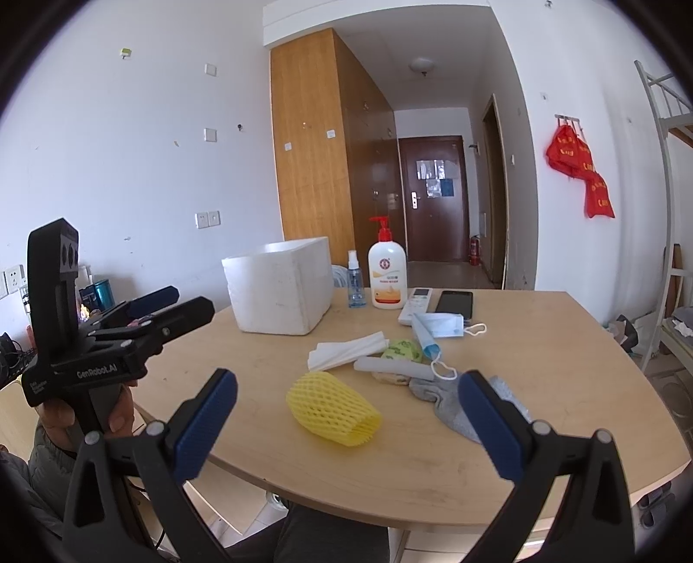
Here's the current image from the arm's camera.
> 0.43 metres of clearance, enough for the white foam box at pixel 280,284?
Yes
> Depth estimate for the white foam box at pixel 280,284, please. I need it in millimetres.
467 millimetres from the camera.
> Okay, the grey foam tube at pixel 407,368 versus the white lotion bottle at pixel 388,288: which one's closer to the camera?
The grey foam tube is closest.
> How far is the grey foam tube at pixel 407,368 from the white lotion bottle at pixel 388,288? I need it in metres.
Looks like 0.26 metres.
